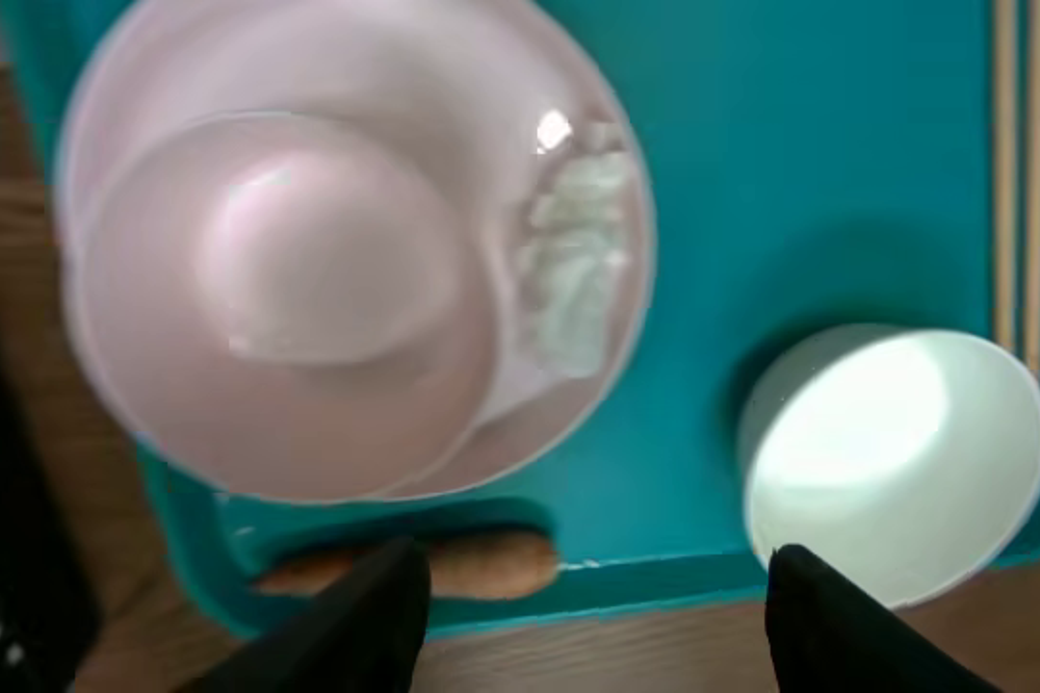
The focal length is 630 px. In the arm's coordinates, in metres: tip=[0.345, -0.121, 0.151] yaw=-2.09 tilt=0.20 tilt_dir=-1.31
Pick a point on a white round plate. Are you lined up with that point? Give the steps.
White round plate: at (582, 133)
Where the gripper would land: (544, 329)
Error right in the image ≈ 0.013 m
Error up in the image ≈ 0.065 m
Image right, in the arm's axes = (cos(yaw), sin(yaw)) = (cos(-2.09), sin(-2.09)) = (-0.496, -0.868)
Image up, in the arm's axes = (-sin(yaw), cos(yaw)) = (0.868, -0.496)
Move = error right × image right + error up × image up = 0.013 × (-0.496, -0.868) + 0.065 × (0.868, -0.496) = (0.050, -0.044) m
Target = tip + move = (0.345, -0.121) + (0.050, -0.044) = (0.395, -0.165) m
Length of the move = √(0.050² + (-0.044)²) = 0.067 m
Lined up (within 0.02 m)? 0.067 ≥ 0.02, so no
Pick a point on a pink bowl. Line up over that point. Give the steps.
Pink bowl: at (272, 251)
Where the gripper would land: (544, 329)
Error right in the image ≈ -0.092 m
Error up in the image ≈ 0.027 m
Image right, in the arm's axes = (cos(yaw), sin(yaw)) = (cos(-2.09), sin(-2.09)) = (-0.496, -0.868)
Image up, in the arm's axes = (-sin(yaw), cos(yaw)) = (0.868, -0.496)
Move = error right × image right + error up × image up = -0.092 × (-0.496, -0.868) + 0.027 × (0.868, -0.496) = (0.069, 0.066) m
Target = tip + move = (0.345, -0.121) + (0.069, 0.066) = (0.414, -0.055) m
Length of the move = √(0.069² + 0.066²) = 0.095 m
Lined up to begin with (within 0.02 m)? 0.095 ≥ 0.02, so no
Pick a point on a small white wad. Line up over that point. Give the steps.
Small white wad: at (569, 260)
Where the gripper would land: (544, 329)
Error right in the image ≈ 0.008 m
Error up in the image ≈ 0.024 m
Image right, in the arm's axes = (cos(yaw), sin(yaw)) = (cos(-2.09), sin(-2.09)) = (-0.496, -0.868)
Image up, in the arm's axes = (-sin(yaw), cos(yaw)) = (0.868, -0.496)
Move = error right × image right + error up × image up = 0.008 × (-0.496, -0.868) + 0.024 × (0.868, -0.496) = (0.017, -0.019) m
Target = tip + move = (0.345, -0.121) + (0.017, -0.019) = (0.362, -0.140) m
Length of the move = √(0.017² + (-0.019)²) = 0.025 m
Lined up to begin with (within 0.02 m)? 0.025 ≥ 0.02, so no
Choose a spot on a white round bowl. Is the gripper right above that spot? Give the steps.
White round bowl: at (898, 462)
Where the gripper would land: (544, 329)
Error right in the image ≈ 0.155 m
Error up in the image ≈ -0.070 m
Image right, in the arm's axes = (cos(yaw), sin(yaw)) = (cos(-2.09), sin(-2.09)) = (-0.496, -0.868)
Image up, in the arm's axes = (-sin(yaw), cos(yaw)) = (0.868, -0.496)
Move = error right × image right + error up × image up = 0.155 × (-0.496, -0.868) + (-0.070) × (0.868, -0.496) = (-0.138, -0.100) m
Target = tip + move = (0.345, -0.121) + (-0.138, -0.100) = (0.207, -0.221) m
Length of the move = √((-0.138)² + (-0.100)²) = 0.170 m
Lined up (within 0.02 m)? 0.170 ≥ 0.02, so no
